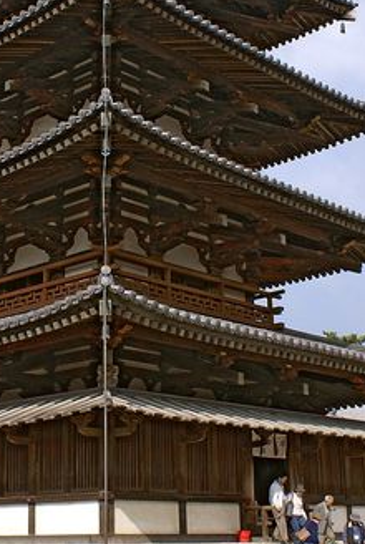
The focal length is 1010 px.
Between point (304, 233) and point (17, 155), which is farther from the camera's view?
point (304, 233)

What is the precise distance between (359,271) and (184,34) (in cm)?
904

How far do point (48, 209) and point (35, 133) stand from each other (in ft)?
9.41

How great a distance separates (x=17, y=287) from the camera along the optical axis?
77.9 feet

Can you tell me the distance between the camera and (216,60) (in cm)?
2356

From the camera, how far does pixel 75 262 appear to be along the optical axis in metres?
21.7

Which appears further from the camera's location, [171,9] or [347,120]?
[347,120]

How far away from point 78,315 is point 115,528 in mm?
3919

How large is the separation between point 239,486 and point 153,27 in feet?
33.1

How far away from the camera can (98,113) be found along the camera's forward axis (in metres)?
18.9

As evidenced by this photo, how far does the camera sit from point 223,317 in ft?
76.6

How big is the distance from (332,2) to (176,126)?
6307 mm

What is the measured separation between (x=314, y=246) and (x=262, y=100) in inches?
160

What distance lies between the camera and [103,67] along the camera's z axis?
21.7m

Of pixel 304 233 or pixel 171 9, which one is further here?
pixel 304 233

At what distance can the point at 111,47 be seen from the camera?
22649 mm

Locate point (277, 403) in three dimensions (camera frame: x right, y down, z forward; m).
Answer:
(2.19, 3.03, 24.22)

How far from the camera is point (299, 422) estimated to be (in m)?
22.6

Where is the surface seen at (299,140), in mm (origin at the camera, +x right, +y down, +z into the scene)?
(3108, -3512, 27065)

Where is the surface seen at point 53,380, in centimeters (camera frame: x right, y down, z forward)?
(-266, 224, 2113)

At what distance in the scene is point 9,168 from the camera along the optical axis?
20.8 meters
